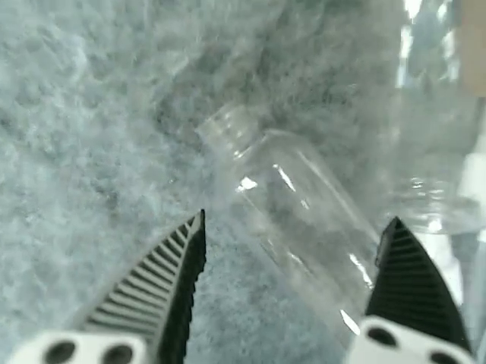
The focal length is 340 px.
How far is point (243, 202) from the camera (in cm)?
14.3
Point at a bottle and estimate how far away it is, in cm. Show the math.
Location: (277, 187)
Opposite edges: (255, 251), (336, 181)
Span in pixels = √((336 − 255)² + (251 − 181)²) = 107 px
Physical span ≈ 4.5 cm
Depth = focal length × physical span / span in pixels = 340 × 4.5 / 107 = 14.3 cm
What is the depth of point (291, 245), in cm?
14.6
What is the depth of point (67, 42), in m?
0.131
